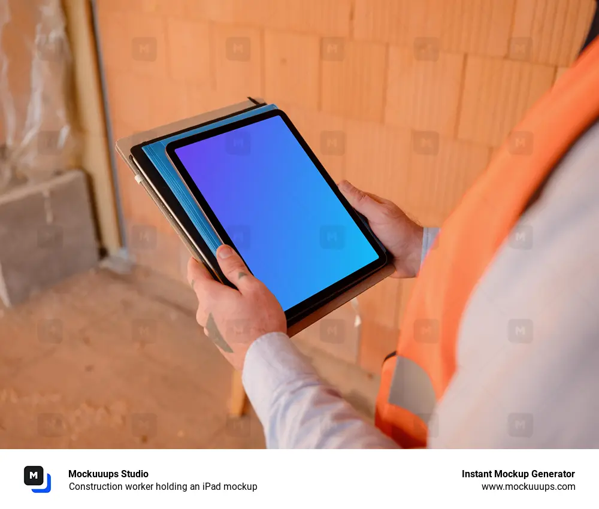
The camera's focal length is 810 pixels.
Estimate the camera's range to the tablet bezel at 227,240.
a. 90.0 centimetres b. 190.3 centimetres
a

